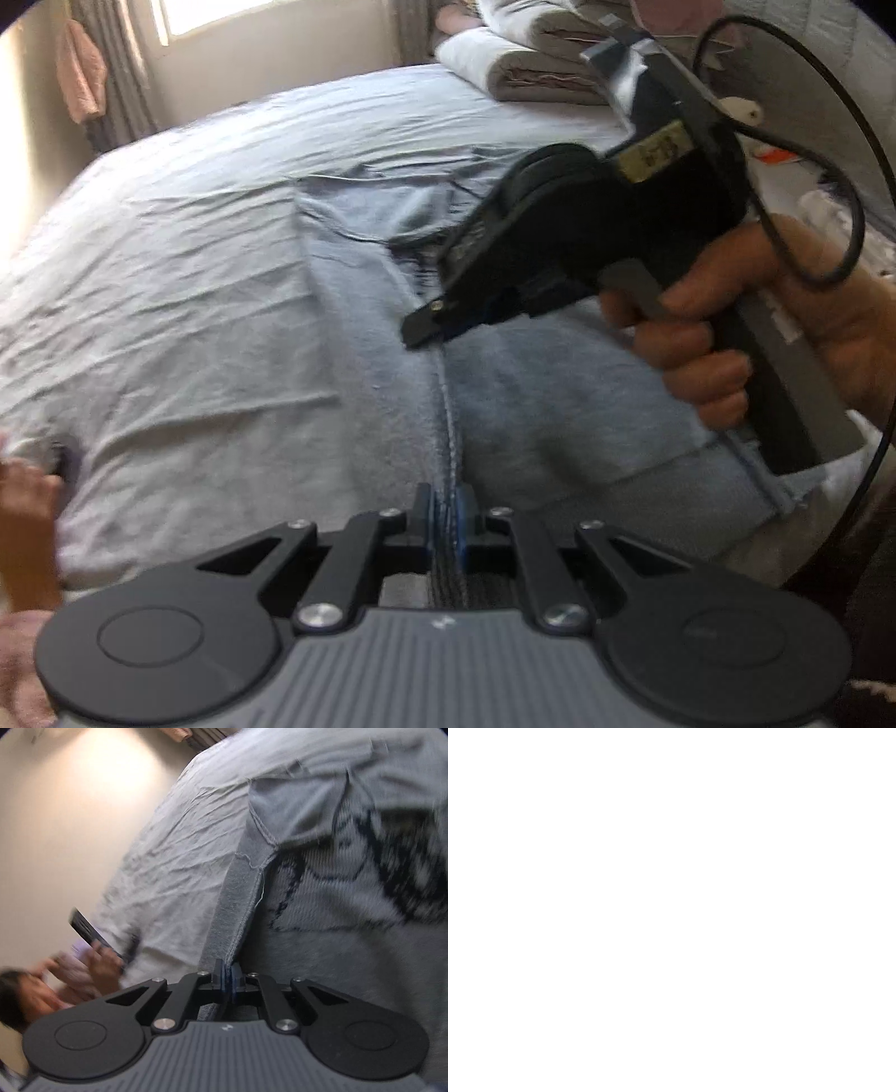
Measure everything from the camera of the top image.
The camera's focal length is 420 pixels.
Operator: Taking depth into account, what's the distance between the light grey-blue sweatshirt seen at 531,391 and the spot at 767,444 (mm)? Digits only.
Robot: 137
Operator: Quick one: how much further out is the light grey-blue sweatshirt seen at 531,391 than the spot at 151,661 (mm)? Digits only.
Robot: 199
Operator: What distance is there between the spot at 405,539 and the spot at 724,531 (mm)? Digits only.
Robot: 178
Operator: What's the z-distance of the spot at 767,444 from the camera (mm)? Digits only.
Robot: 127
